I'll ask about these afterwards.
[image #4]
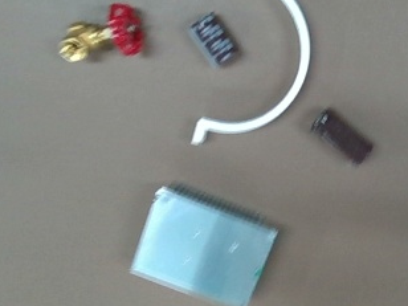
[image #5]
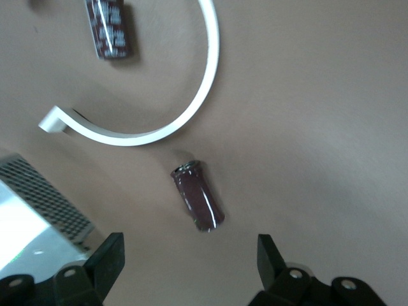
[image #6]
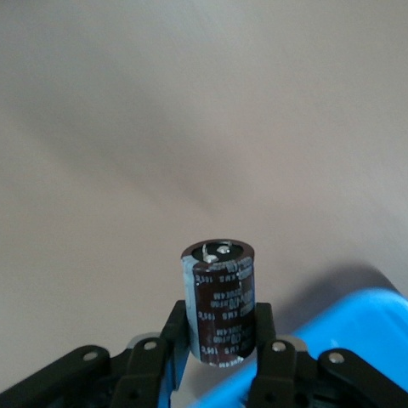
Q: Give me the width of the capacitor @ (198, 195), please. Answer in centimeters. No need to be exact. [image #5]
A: 3cm
